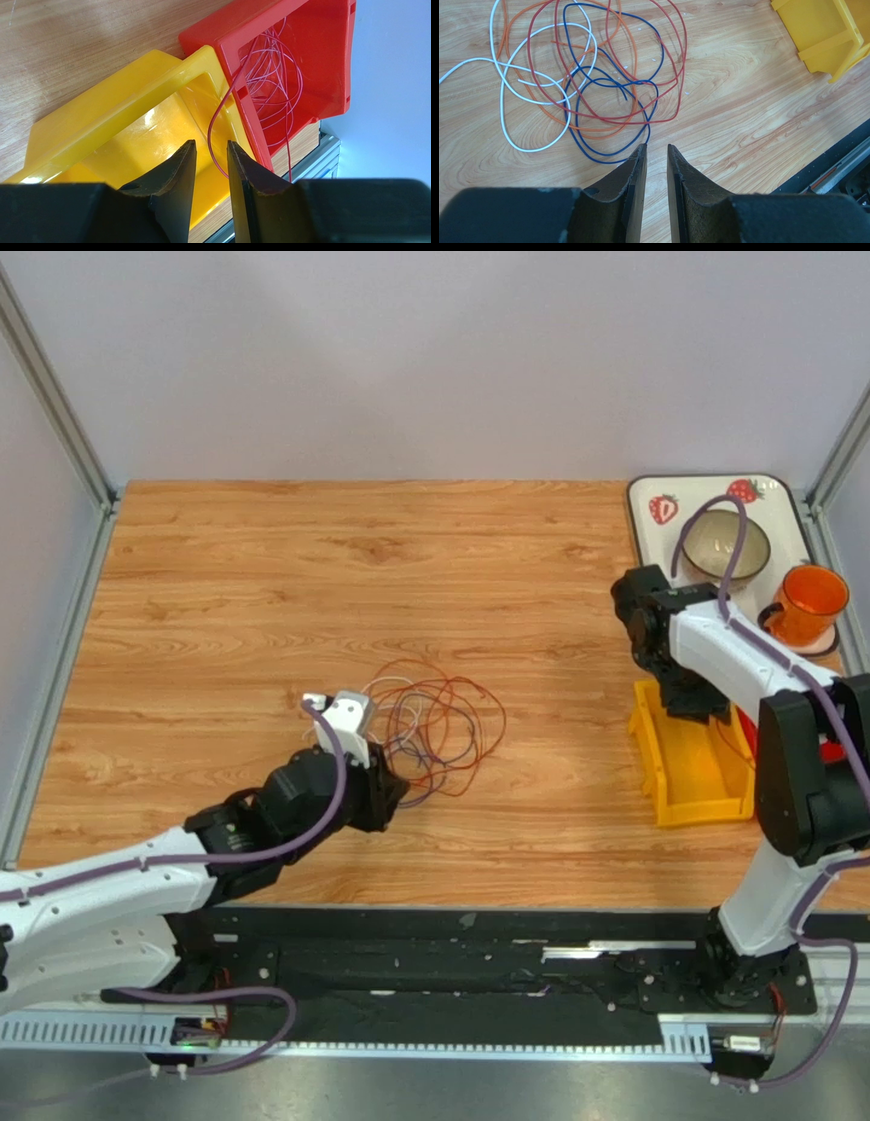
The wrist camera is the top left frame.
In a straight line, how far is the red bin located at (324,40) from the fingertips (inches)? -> 5.4 inches
